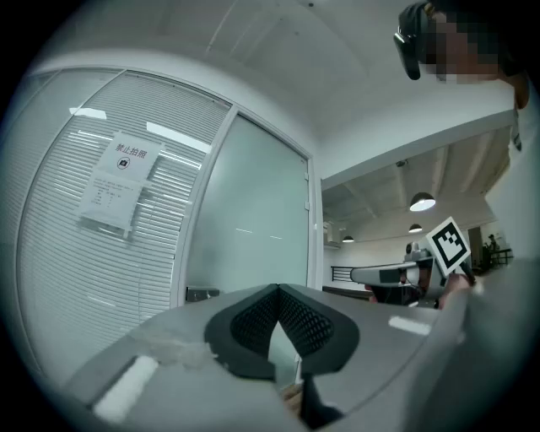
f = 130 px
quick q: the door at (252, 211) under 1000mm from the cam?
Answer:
Yes
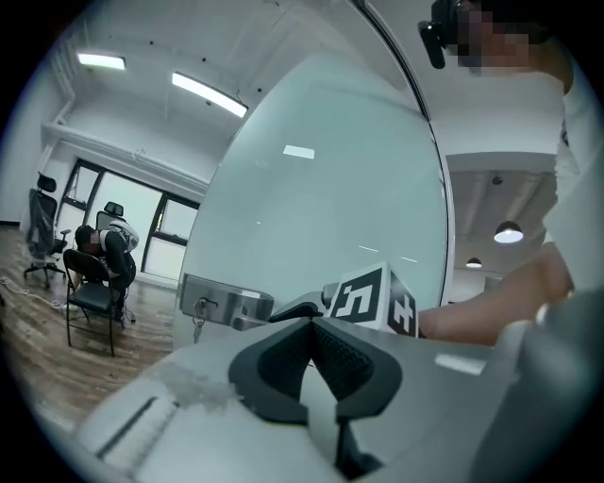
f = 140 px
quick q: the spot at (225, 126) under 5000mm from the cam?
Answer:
Yes
